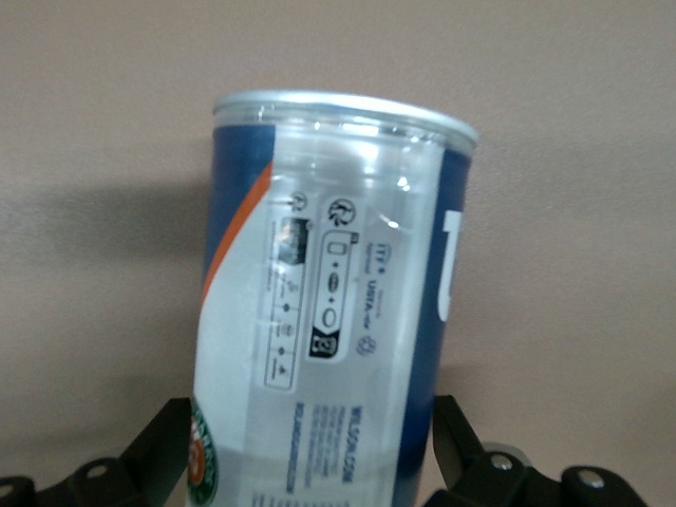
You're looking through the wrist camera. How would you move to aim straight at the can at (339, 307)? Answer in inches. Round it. 0 inches to the right, then 2 inches up
